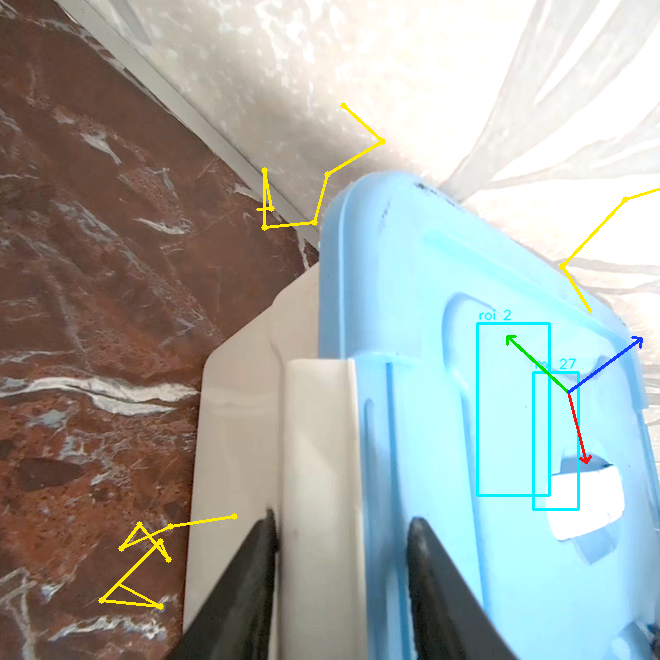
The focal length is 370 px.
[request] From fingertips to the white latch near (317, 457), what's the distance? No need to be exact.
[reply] 0.02 m
